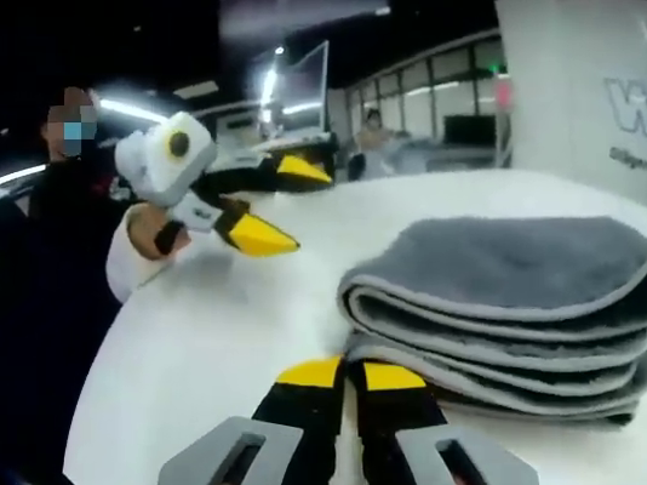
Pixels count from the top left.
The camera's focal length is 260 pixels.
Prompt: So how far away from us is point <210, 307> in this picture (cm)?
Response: 21.2cm

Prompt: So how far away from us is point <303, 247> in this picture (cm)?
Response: 31.3cm

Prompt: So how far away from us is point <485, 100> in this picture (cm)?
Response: 262.1cm

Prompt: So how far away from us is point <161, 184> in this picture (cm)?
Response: 18.8cm

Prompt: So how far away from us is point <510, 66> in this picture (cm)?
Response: 158.3cm

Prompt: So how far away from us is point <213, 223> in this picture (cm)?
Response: 18.8cm

